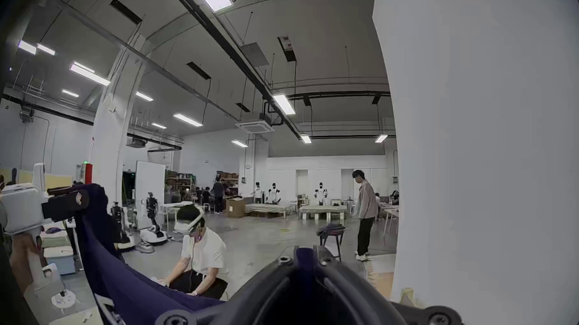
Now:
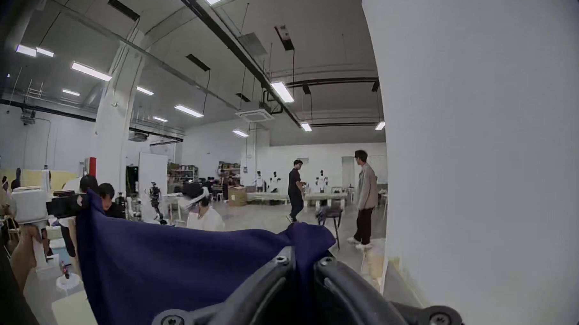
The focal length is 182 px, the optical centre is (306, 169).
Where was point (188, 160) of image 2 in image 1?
[186, 169]
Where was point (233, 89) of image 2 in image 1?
[234, 99]
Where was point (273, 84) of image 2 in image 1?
[274, 95]
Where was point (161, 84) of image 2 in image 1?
[161, 91]
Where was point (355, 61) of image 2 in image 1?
[357, 75]
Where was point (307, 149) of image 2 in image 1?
[306, 161]
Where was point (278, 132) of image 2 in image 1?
[278, 144]
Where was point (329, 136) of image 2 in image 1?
[329, 148]
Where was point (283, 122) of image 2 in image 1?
[283, 134]
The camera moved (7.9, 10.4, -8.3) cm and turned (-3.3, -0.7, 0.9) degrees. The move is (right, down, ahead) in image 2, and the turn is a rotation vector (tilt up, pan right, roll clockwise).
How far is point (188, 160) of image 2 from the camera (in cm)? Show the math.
Same point in image 1: (186, 169)
Lens distortion: too large to triangulate
Estimated depth ≈ 978.3 cm
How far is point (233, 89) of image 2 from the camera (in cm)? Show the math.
Same point in image 1: (234, 99)
Lens distortion: too large to triangulate
Estimated depth ≈ 738.9 cm
